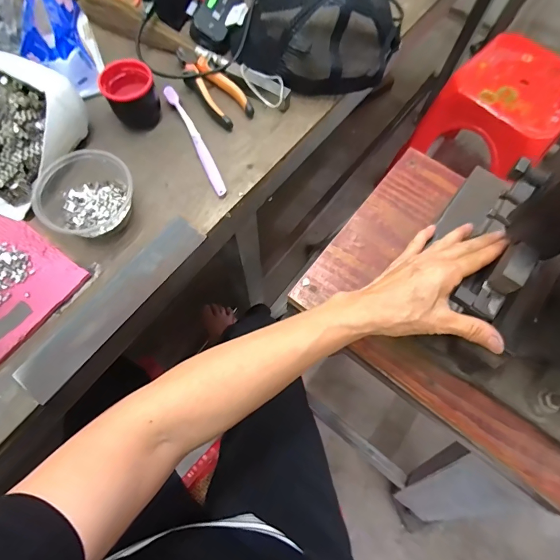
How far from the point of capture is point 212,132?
0.49 metres

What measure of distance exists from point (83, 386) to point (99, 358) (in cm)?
4.4

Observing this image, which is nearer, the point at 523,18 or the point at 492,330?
the point at 492,330

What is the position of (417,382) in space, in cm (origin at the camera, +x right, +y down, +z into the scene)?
(16.1, 12.0, 42.2)

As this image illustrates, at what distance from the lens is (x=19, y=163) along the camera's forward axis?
42.0 centimetres

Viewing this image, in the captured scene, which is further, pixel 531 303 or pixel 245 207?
pixel 245 207

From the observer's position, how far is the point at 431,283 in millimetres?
322

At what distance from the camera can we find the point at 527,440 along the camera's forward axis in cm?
40.0

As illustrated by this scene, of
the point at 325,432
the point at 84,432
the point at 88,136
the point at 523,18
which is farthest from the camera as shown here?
the point at 523,18

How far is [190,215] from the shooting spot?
17.71 inches

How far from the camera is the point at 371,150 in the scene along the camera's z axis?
1185 mm

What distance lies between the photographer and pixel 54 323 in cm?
40.0

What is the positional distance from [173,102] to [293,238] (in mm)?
613

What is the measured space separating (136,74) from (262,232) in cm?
65.1

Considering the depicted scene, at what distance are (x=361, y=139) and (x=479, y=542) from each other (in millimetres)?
1293

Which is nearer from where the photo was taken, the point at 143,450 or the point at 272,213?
the point at 143,450

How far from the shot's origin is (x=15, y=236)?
42.0cm

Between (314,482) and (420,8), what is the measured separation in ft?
2.44

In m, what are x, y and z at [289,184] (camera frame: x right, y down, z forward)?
(0.032, -0.324, 1.223)

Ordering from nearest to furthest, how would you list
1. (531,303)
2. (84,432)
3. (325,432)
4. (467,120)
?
(84,432), (531,303), (467,120), (325,432)

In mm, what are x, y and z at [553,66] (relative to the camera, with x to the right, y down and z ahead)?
(705, -550, 929)

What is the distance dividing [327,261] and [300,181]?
2.747 ft

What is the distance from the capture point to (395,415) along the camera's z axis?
3.277 feet
